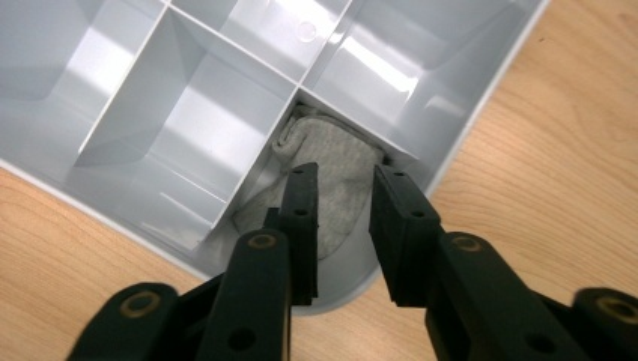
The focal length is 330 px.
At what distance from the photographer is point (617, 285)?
0.688ft

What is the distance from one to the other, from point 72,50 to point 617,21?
32.2 cm

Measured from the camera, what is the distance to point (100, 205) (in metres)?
0.116

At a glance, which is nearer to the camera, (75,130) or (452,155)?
(452,155)

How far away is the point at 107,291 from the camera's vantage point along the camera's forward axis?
0.189m

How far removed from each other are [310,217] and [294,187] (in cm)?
1.6

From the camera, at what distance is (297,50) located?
0.622 ft

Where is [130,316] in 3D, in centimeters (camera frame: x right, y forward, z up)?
(-3.1, 5.3, -2.2)

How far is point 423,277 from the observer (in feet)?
0.253

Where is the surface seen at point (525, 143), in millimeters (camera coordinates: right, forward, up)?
(128, 201, 23)

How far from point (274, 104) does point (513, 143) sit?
14.8cm

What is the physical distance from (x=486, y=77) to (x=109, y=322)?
0.139 metres

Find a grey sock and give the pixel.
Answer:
(331, 173)

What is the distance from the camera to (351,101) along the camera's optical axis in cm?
19.3

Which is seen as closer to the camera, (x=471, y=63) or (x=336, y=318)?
(x=471, y=63)

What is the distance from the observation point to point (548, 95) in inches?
7.90

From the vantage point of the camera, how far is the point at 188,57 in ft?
0.560

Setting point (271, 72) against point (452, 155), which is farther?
point (271, 72)
